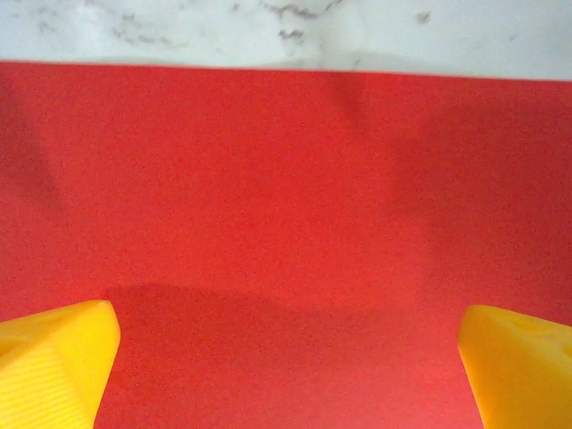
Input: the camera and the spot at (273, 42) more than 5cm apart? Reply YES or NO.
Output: YES.
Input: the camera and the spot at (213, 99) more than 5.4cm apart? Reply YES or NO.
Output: YES.
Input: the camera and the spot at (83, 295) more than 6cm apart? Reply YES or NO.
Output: YES.
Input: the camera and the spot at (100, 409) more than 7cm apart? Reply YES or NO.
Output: YES.
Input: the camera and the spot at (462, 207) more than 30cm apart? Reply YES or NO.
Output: NO.
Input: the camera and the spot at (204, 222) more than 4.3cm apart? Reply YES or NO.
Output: YES.
